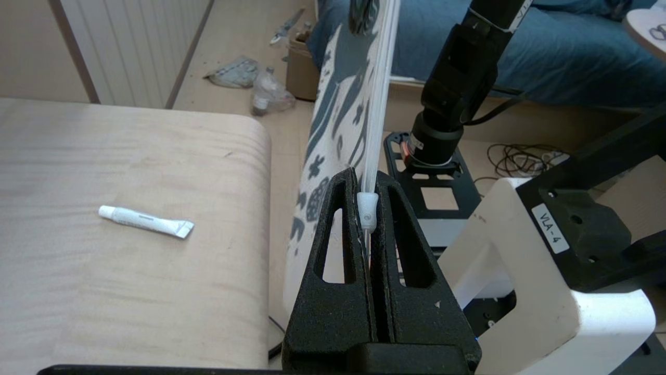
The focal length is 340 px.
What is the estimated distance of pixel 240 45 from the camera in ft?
6.377

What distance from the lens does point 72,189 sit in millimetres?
291

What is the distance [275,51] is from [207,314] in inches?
77.80

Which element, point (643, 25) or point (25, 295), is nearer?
point (25, 295)

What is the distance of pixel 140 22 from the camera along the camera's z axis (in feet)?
3.693

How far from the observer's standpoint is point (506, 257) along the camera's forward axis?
0.287m

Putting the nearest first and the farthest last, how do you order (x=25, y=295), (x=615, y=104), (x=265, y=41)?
1. (x=25, y=295)
2. (x=615, y=104)
3. (x=265, y=41)

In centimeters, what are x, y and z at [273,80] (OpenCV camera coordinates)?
(-27.3, -50.3, 152.8)

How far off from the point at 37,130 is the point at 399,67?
1190mm

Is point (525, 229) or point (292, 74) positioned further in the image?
point (292, 74)

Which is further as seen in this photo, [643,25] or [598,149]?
[643,25]

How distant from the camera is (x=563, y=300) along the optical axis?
0.744 ft

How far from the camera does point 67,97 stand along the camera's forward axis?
14.09 inches

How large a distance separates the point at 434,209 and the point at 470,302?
15.5cm

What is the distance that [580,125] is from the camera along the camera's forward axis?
168.4 centimetres

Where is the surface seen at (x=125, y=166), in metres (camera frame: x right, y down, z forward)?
(-0.197, -0.024, 0.318)

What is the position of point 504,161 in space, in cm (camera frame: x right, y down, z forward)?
(84.5, -15.2, 166.7)

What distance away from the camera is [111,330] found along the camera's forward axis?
0.224 m

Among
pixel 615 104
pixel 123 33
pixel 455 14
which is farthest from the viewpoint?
pixel 615 104

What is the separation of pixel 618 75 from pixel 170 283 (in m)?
1.815

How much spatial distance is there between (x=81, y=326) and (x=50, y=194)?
130 millimetres

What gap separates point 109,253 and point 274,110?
139.8 cm

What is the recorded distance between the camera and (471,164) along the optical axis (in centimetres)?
161.9
